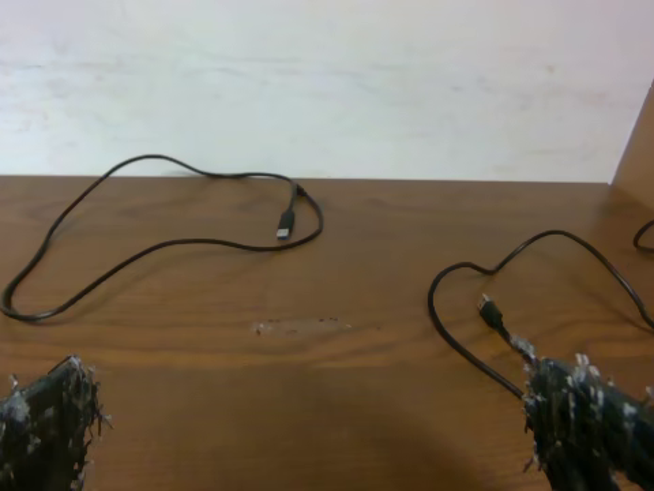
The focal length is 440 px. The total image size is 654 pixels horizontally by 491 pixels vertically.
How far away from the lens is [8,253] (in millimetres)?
411

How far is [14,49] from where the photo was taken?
488 millimetres

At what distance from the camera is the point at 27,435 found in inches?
2.93

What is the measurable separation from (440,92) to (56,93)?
487mm

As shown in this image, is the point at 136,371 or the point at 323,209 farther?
the point at 323,209

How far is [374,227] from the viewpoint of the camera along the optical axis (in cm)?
52.1

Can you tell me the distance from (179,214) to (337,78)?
0.858ft

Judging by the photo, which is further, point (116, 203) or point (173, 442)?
point (116, 203)

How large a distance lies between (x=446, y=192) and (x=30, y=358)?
515mm

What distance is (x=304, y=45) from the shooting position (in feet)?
1.757

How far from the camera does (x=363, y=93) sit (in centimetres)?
57.7

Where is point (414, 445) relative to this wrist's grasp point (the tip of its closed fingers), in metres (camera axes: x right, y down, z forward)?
(0.061, 0.091, 0.186)

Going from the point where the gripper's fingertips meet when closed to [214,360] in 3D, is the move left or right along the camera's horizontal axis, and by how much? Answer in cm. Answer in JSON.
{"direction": "left", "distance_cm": 7.7}

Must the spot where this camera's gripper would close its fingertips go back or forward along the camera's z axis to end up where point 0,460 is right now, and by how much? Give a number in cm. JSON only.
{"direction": "back", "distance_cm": 2.7}

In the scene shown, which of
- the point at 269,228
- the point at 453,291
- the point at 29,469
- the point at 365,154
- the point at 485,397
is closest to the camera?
the point at 29,469

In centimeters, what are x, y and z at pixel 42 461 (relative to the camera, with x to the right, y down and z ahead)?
(-5.4, 4.1, 8.0)

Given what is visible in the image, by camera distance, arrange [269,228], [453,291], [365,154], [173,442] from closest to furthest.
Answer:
[173,442], [453,291], [269,228], [365,154]

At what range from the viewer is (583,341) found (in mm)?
381

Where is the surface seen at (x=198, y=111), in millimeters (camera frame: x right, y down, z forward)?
(-165, -172, 556)

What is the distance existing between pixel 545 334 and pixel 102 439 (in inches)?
13.61

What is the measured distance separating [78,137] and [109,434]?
0.426m

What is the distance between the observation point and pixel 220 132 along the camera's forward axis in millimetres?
574

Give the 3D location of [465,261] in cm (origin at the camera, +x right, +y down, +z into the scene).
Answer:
(14.4, 1.6, 47.2)

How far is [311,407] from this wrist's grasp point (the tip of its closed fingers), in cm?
21.6

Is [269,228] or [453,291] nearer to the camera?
[453,291]

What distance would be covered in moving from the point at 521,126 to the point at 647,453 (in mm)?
641

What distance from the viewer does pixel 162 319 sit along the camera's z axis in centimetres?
35.5
